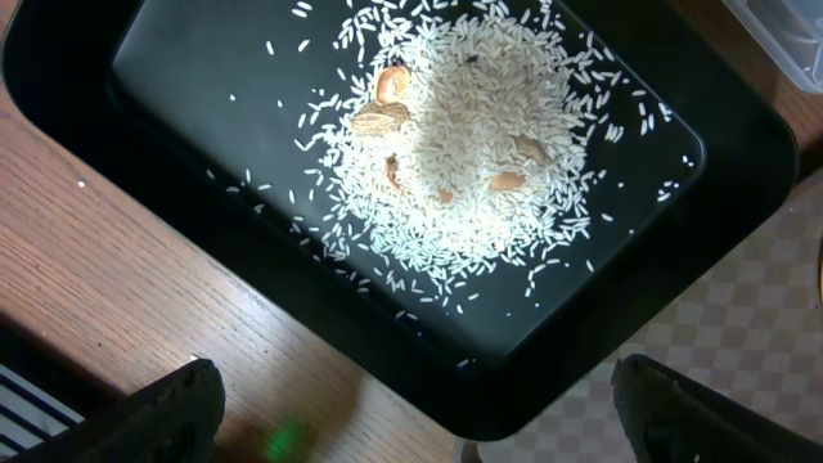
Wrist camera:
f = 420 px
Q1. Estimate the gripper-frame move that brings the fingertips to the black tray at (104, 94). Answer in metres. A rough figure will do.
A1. left: 0.15 / up: 0.04 / forward: 0.14

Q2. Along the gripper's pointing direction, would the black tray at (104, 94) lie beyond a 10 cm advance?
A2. yep

